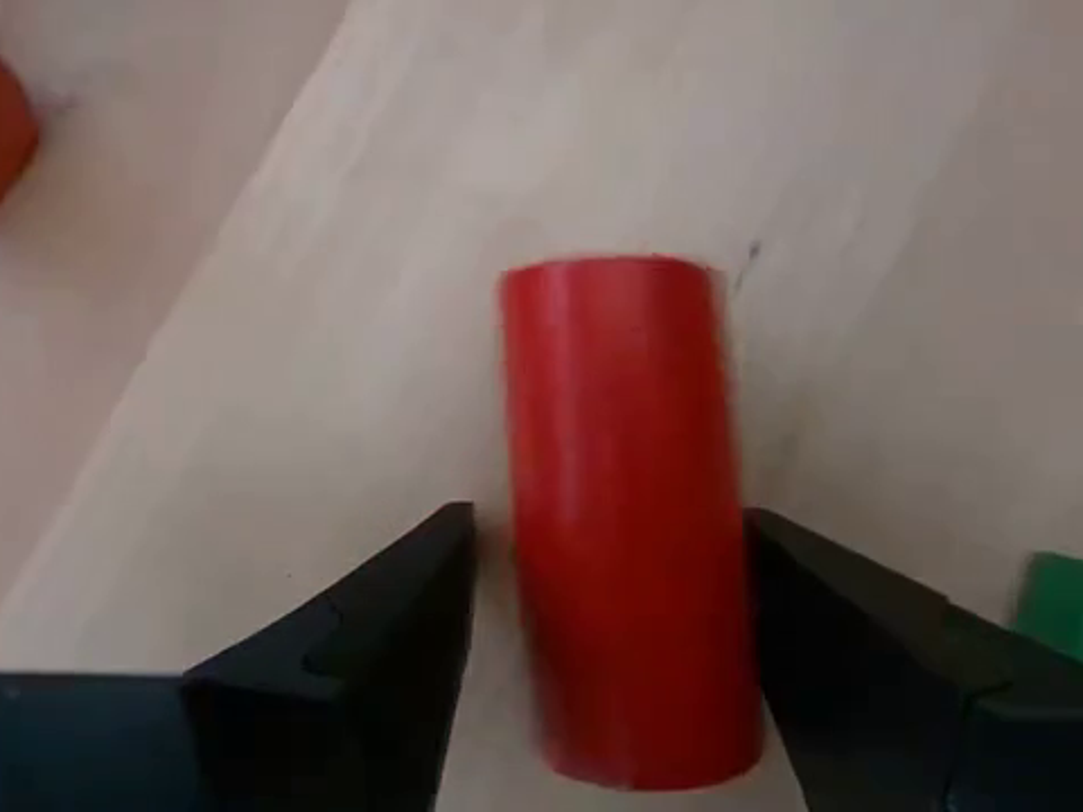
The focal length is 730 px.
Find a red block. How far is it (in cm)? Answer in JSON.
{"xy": [626, 477], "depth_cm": 8.6}
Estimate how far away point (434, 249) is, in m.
0.11
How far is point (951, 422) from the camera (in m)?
0.11
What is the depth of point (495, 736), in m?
0.11
